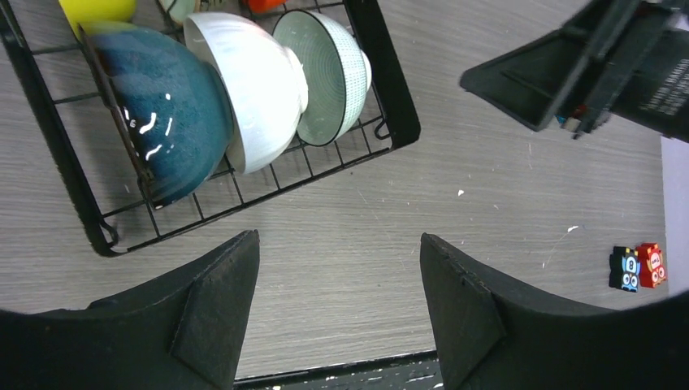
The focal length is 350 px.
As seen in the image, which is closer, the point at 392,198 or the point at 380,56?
the point at 380,56

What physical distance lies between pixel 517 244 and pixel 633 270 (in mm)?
258

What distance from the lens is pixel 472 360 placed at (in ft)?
0.290

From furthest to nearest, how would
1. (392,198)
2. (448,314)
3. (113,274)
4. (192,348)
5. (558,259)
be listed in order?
(558,259) > (392,198) > (113,274) > (448,314) > (192,348)

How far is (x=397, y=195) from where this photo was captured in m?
0.406

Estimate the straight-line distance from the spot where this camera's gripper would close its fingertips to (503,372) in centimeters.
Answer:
8.7

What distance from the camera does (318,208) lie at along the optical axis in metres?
0.364

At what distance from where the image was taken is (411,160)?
0.417 metres

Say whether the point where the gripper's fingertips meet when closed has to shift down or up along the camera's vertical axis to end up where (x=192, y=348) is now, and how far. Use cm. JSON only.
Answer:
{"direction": "down", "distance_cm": 1.8}

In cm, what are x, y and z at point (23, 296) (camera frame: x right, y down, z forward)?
(-23.9, 7.4, 25.9)

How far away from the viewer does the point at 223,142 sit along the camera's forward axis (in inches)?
9.24

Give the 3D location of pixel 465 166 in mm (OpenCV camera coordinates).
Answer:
(157, -39, 453)

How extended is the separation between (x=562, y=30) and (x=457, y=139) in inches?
9.30

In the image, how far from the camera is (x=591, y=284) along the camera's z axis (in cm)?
55.2

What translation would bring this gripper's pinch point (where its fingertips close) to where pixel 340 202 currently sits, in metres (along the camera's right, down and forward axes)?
(-0.002, -0.012, 0.225)

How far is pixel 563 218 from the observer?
1.749ft

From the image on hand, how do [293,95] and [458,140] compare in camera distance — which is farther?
[458,140]

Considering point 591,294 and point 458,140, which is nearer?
point 458,140

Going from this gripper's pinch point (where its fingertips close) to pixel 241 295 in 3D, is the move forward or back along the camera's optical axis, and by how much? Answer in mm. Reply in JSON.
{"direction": "back", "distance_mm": 27}

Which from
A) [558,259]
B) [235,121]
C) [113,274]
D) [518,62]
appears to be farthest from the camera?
[558,259]

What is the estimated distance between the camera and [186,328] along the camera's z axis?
80 millimetres

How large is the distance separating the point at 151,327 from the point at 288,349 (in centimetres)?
30.3

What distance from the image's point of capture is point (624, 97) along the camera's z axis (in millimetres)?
219

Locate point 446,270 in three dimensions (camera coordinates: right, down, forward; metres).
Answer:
(0.032, 0.023, 0.109)

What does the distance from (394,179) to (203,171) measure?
23.3 centimetres

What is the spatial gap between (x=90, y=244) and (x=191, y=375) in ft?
0.845

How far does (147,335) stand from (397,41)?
42.7 cm
